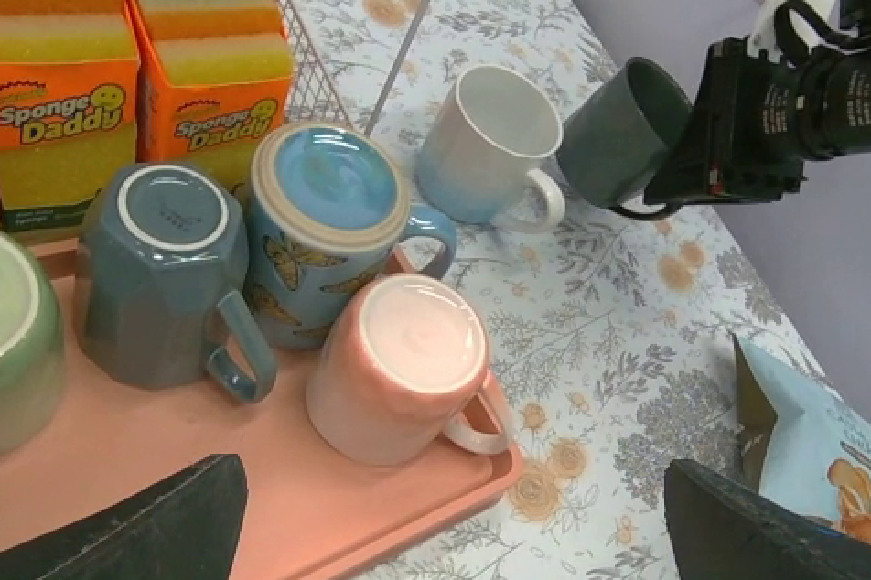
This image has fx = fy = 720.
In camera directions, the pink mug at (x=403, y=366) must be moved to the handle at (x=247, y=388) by 9 centimetres left, 1 centimetre down and 2 centimetres forward.
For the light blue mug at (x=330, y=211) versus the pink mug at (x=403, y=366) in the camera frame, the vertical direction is up.
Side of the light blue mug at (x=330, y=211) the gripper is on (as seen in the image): right
